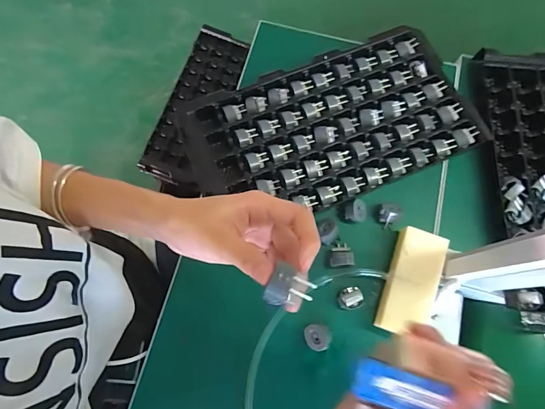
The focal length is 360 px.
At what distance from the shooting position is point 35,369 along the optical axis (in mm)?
238

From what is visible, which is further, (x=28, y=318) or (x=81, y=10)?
(x=81, y=10)

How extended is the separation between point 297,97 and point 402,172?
0.543 ft

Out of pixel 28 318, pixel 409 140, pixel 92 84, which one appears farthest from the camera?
pixel 92 84

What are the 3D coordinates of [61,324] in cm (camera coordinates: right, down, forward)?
(-15.9, 9.1, 26.6)

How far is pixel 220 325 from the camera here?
0.42 meters

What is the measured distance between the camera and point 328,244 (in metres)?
0.45

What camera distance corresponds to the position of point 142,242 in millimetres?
531

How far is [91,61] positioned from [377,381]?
1642 millimetres

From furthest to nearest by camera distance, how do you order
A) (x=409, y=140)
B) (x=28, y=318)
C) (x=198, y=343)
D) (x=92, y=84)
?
(x=92, y=84), (x=409, y=140), (x=198, y=343), (x=28, y=318)

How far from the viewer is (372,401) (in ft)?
0.74

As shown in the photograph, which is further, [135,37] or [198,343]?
[135,37]

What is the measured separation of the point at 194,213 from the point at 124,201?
6.8cm

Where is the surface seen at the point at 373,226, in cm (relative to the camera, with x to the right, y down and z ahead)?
(12.6, 2.8, 46.0)

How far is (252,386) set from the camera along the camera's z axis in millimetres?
398

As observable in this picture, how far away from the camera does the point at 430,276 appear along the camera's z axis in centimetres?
41.5

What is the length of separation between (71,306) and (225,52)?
717mm

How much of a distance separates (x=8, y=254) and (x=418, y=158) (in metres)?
0.44

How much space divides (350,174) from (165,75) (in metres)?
1.24

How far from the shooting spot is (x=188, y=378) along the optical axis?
0.41 meters

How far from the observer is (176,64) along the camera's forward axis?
4.883ft

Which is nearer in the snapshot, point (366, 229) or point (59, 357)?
point (59, 357)

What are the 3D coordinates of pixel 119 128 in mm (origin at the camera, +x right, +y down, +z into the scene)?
(-609, -303, 1423)
